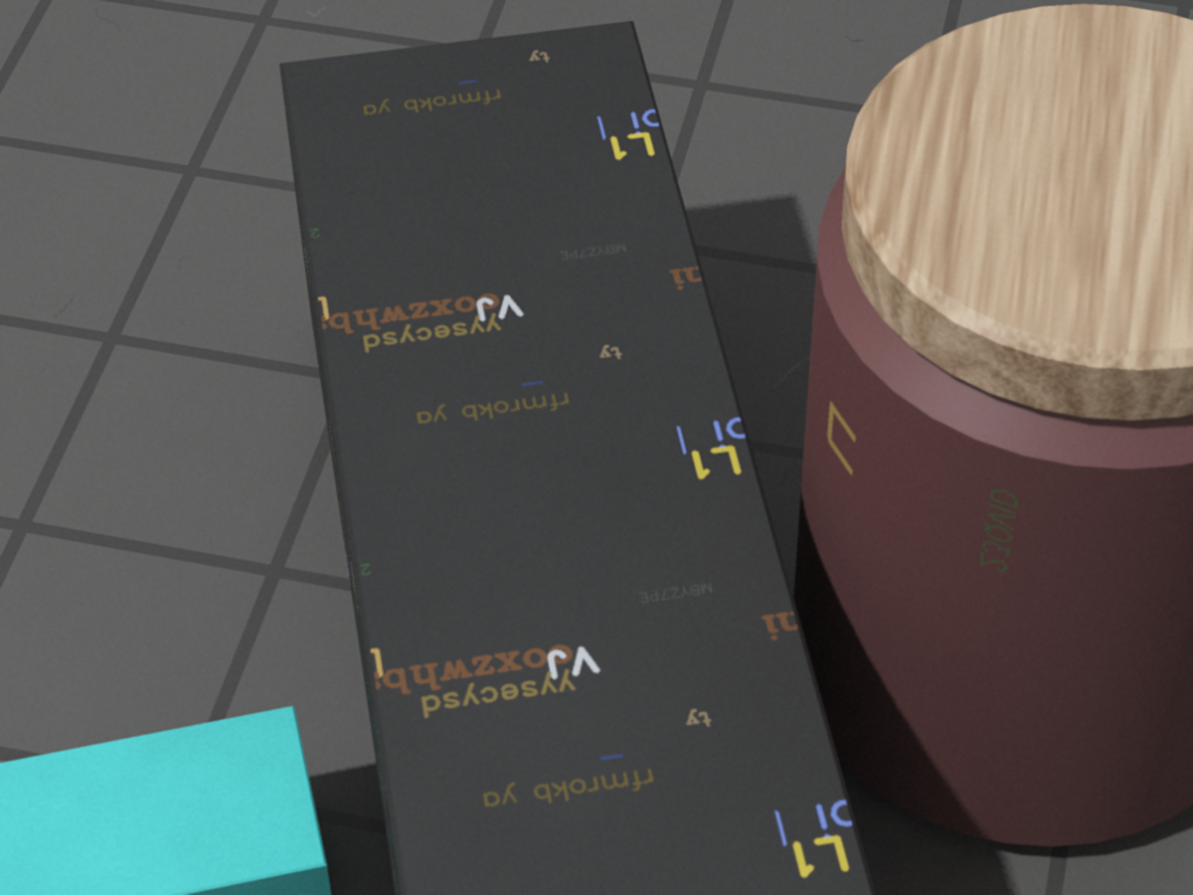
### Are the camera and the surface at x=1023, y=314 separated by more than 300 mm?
yes

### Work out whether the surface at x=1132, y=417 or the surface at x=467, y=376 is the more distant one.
surface at x=467, y=376

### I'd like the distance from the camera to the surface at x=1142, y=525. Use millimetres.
429

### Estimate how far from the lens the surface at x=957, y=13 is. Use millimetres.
654

